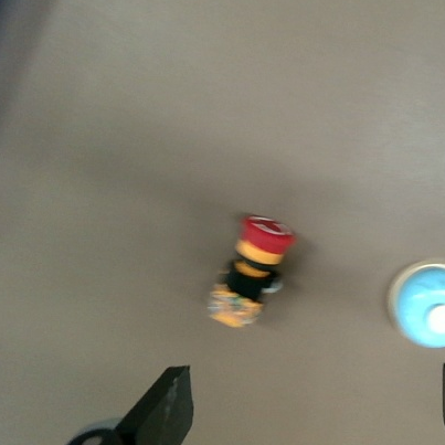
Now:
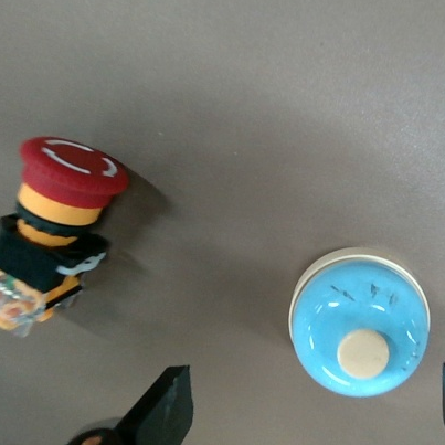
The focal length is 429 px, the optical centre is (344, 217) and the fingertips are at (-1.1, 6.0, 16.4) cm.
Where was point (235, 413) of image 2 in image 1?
[360, 370]
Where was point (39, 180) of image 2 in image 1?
[249, 238]
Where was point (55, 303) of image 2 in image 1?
[261, 310]
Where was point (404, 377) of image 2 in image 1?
out of view
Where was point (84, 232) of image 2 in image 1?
[272, 268]
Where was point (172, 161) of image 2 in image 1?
[315, 222]
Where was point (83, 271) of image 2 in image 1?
[275, 290]
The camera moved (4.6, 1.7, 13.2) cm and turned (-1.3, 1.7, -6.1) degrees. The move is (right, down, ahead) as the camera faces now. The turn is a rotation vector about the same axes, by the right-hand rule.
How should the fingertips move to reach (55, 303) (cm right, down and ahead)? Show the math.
Match in image 1: (261, 310)
Lens distortion: small
Corrected for the turn = (261, 310) rotated by (1.3, -1.7, 6.1) degrees = (239, 290)
Shift in x = 239 - 55 = 184 px
Pixels from centre = 239 - 344 = -105 px
Depth = (focal length × move right - pixels from centre × move ahead) / shift = (429 × 4.6 - (-105) × 13.2) / 184 = (1973.4 - (-1386)) / 184 = 3359.4 / 184 = 18.3 cm
Right of the camera ≈ -12.5 cm
Down from the camera ≈ 3.7 cm
From the fingertips = (right, down, depth) - fingertips = (-12.5, 3.7, 18.3) - (-1.1, 6.0, 16.4) = (-11.4, -2.3, 1.9) cm
Between the fingers? no
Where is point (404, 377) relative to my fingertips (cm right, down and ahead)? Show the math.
Match in image 1: out of view, so can't triangulate
Estimated depth ≈ 17.7 cm
Right of the camera = (x - centre x) × depth / focal length = (404 - 344) × 17.7 / 429 = 2.5 cm
Down from the camera = (y - centre y) × depth / focal length = (377 - 217) × 17.7 / 429 = 6.6 cm
From the fingertips = (right, down, depth) - fingertips = (2.5, 6.6, 17.7) - (-1.1, 6.0, 16.4) = (3.6, 0.6, 1.3) cm
Between the fingers? maybe
